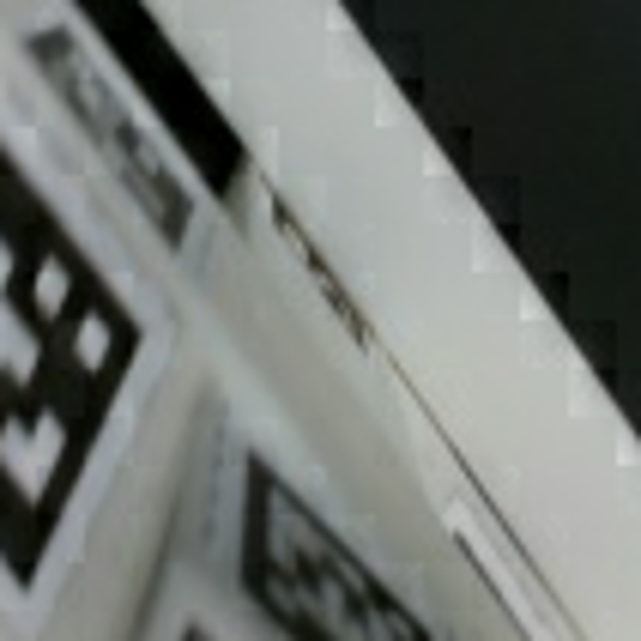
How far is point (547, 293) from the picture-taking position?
0.641 ft

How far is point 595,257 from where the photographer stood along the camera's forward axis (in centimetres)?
19.5

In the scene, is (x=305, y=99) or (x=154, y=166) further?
(x=305, y=99)

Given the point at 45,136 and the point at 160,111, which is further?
the point at 160,111

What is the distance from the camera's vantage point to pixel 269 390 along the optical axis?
0.319 feet

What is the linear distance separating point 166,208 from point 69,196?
13mm

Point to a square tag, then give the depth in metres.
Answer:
(9, 323), 0.094 metres

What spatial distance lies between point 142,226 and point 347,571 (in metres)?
0.03

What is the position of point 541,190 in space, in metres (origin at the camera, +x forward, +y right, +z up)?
(0.192, 0.043, 0.015)

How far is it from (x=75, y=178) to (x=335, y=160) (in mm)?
75

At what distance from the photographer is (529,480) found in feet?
0.56

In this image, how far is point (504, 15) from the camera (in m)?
0.19

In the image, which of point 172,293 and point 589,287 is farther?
point 589,287

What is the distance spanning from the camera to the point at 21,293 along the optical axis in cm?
9.4

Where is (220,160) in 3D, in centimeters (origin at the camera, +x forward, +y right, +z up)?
(18.2, -1.9, 1.7)

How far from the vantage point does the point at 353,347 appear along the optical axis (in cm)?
15.1

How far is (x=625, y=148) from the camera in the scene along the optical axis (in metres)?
0.19
